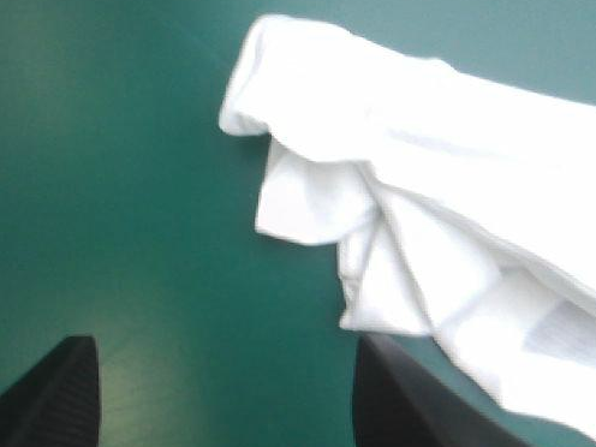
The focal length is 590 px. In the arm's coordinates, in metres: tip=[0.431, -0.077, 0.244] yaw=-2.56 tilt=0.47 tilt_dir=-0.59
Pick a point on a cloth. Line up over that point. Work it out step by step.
Cloth: pixel (460, 190)
Where the gripper would land: (296, 308)
Offset right in the image ~ 0.071 m
Offset up in the image ~ 0.050 m
Image right, in the arm's axes = (cos(yaw), sin(yaw)) = (cos(-2.56), sin(-2.56)) = (-0.836, -0.549)
Image up, in the arm's axes = (-sin(yaw), cos(yaw)) = (0.549, -0.836)
Move = offset right * image right + offset up * image up = 0.071 * (-0.836, -0.549) + 0.050 * (0.549, -0.836) = (-0.032, -0.081) m
Goal = tip + move = (0.431, -0.077) + (-0.032, -0.081) = (0.399, -0.158) m
Length of the move = sqrt((-0.032)**2 + (-0.081)**2) = 0.087 m
Lined up to begin with (within 0.02 m)? 0.087 >= 0.02, so no
